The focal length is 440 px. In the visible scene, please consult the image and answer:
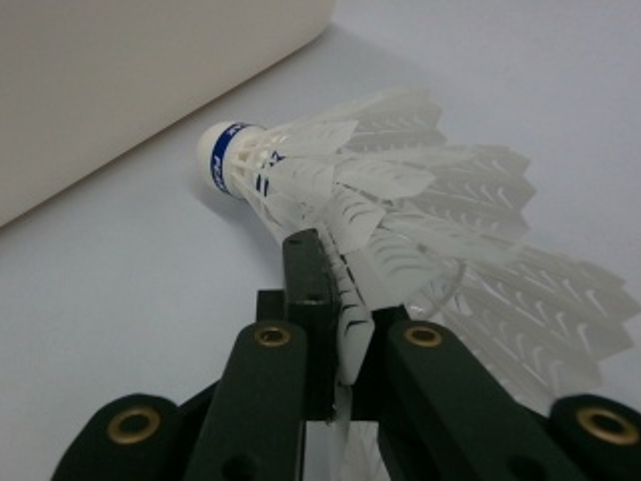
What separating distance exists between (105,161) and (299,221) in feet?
0.34

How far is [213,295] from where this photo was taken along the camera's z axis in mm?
139

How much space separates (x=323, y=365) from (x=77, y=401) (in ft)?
0.27

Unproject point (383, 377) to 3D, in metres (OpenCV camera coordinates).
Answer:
(0.011, 0.024, 0.077)

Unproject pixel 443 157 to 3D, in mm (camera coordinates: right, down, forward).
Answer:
(39, -27, 144)

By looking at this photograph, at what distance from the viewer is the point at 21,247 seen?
0.15 m

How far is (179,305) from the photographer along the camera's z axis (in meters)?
0.14

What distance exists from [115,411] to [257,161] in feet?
0.29

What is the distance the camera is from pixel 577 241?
5.87 inches

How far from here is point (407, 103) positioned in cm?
16.2

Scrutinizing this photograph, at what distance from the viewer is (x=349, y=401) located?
77 millimetres

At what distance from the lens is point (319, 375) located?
80mm

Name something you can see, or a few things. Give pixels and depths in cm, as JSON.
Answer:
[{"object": "shuttlecock", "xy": [383, 189], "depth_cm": 11.4}]

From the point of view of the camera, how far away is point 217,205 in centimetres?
16.3

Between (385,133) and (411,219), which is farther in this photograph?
(385,133)

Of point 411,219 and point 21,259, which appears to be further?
point 21,259

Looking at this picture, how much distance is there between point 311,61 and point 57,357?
17.6 centimetres

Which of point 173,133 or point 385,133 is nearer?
point 385,133
